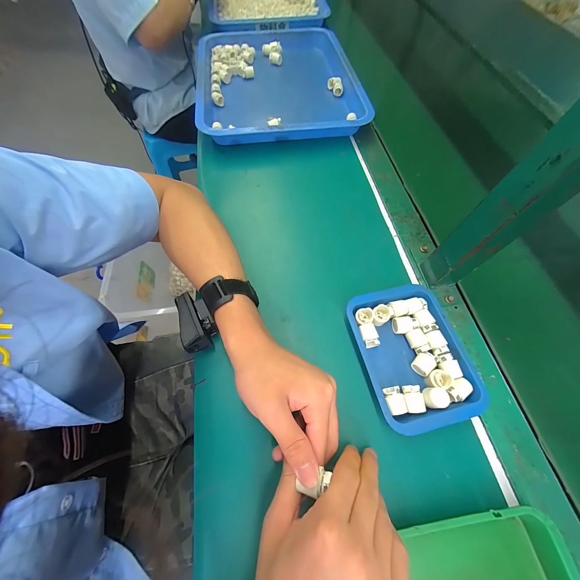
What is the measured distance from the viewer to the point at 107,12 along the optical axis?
51.6 centimetres

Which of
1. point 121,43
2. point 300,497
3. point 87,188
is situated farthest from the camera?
point 121,43

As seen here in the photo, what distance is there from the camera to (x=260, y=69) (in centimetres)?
56.2

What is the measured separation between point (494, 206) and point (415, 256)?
0.141m

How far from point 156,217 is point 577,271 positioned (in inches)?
23.55

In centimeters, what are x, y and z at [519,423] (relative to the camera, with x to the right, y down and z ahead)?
(25.7, 15.0, 27.6)

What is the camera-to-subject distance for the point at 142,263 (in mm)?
895

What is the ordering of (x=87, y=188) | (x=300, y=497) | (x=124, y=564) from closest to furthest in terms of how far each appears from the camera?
(x=300, y=497)
(x=87, y=188)
(x=124, y=564)

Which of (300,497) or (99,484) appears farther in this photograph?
(99,484)

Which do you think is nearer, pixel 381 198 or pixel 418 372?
pixel 418 372

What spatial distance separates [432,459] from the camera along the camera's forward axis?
0.893 feet

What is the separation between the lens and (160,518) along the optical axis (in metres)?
0.351

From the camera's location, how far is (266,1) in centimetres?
66.8

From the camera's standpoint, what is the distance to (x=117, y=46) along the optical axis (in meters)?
0.584

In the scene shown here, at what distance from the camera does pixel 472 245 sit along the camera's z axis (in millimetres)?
263

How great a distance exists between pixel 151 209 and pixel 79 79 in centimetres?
84.3

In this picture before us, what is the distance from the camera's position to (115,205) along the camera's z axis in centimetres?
28.1

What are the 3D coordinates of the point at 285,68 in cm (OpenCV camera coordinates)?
(-1.0, -51.4, 57.1)

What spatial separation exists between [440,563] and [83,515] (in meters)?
0.353

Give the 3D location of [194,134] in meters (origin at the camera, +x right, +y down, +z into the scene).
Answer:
(-0.329, -0.535, 0.847)

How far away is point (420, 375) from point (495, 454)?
10.3 cm

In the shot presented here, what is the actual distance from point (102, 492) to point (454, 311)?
48.9cm

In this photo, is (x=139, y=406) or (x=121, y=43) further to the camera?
(x=121, y=43)
